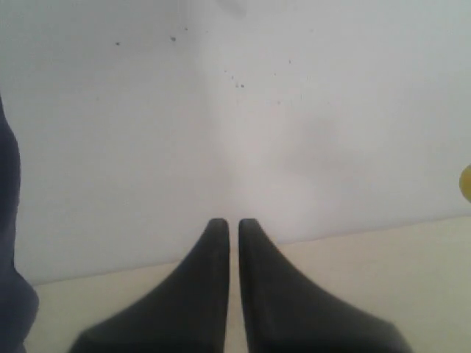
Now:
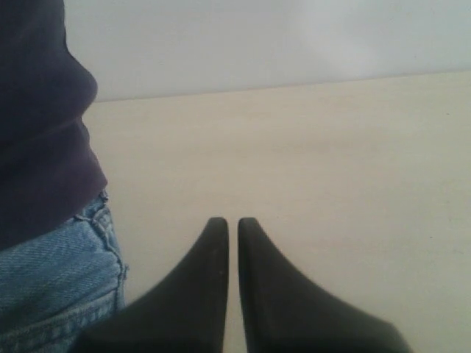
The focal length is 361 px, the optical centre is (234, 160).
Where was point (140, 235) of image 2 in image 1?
out of view
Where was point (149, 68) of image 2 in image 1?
[93, 241]
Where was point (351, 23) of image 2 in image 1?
[279, 194]
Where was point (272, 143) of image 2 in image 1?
hidden
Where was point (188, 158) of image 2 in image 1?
hidden
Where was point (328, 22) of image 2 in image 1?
[259, 194]
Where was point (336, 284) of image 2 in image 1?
out of view
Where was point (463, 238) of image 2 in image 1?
out of view
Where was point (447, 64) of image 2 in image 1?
[365, 225]
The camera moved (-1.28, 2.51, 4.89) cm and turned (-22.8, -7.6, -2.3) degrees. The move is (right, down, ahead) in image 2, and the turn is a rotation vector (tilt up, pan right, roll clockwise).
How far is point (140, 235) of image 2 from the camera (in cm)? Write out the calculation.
Match in image 1: out of view, so can't triangulate
Depth by eye ≈ 38.7 cm
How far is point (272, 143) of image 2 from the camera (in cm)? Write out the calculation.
Match in image 1: hidden, so can't triangulate
Depth by eye ≈ 52.0 cm
